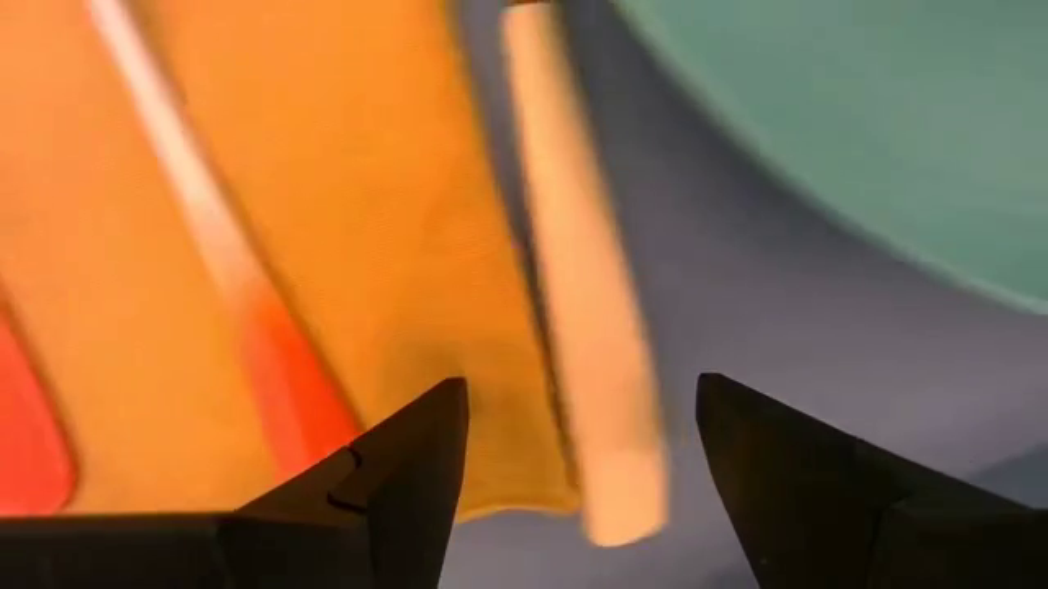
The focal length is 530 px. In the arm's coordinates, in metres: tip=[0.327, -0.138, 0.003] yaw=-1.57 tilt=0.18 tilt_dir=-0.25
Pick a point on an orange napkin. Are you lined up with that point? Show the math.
Orange napkin: at (328, 213)
Going straight down, the gripper lands at: (573, 382)
Error right in the picture ~ -0.051 m
Error up in the picture ~ 0.036 m
Picture right, in the arm's axes = (cos(yaw), sin(yaw)) = (cos(-1.57), sin(-1.57)) = (0.001, -1.000)
Picture up, in the arm's axes = (-sin(yaw), cos(yaw)) = (1.000, 0.001)
Move = error right * picture right + error up * picture up = -0.051 * (0.001, -1.000) + 0.036 * (1.000, 0.001) = (0.036, 0.051) m
Goal = tip + move = (0.327, -0.138) + (0.036, 0.051) = (0.363, -0.087) m
Length of the move = sqrt(0.036**2 + 0.051**2) = 0.062 m
Lined up (within 0.02 m)? 0.062 >= 0.02, so no
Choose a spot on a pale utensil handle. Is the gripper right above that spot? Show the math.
Pale utensil handle: at (577, 328)
Going straight down, the gripper lands at: (573, 382)
Error right in the picture ~ 0.001 m
Error up in the picture ~ 0.012 m
Picture right, in the arm's axes = (cos(yaw), sin(yaw)) = (cos(-1.57), sin(-1.57)) = (0.001, -1.000)
Picture up, in the arm's axes = (-sin(yaw), cos(yaw)) = (1.000, 0.001)
Move = error right * picture right + error up * picture up = 0.001 * (0.001, -1.000) + 0.012 * (1.000, 0.001) = (0.012, -0.001) m
Goal = tip + move = (0.327, -0.138) + (0.012, -0.001) = (0.339, -0.139) m
Length of the move = sqrt(0.012**2 + (-0.001)**2) = 0.012 m
Lined up (within 0.02 m)? 0.012 < 0.02, so yes
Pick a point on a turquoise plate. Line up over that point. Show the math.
Turquoise plate: at (852, 113)
Going straight down, the gripper lands at: (573, 382)
Error right in the picture ~ 0.056 m
Error up in the picture ~ 0.056 m
Picture right, in the arm's axes = (cos(yaw), sin(yaw)) = (cos(-1.57), sin(-1.57)) = (0.001, -1.000)
Picture up, in the arm's axes = (-sin(yaw), cos(yaw)) = (1.000, 0.001)
Move = error right * picture right + error up * picture up = 0.056 * (0.001, -1.000) + 0.056 * (1.000, 0.001) = (0.056, -0.056) m
Goal = tip + move = (0.327, -0.138) + (0.056, -0.056) = (0.383, -0.194) m
Length of the move = sqrt(0.056**2 + (-0.056)**2) = 0.079 m
Already lined up (within 0.02 m)? 0.079 >= 0.02, so no
